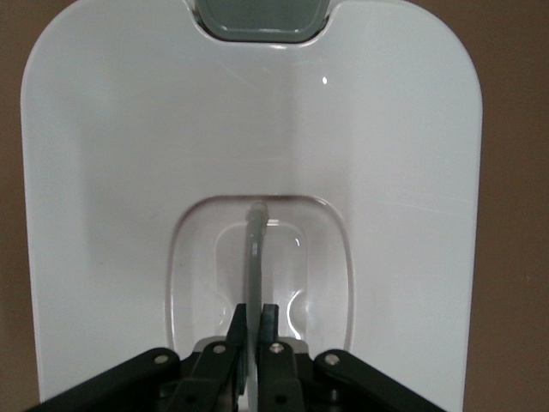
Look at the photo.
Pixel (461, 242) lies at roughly 0.18 metres from the camera.
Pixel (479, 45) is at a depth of 0.34 metres.
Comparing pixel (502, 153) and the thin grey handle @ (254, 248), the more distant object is pixel (502, 153).
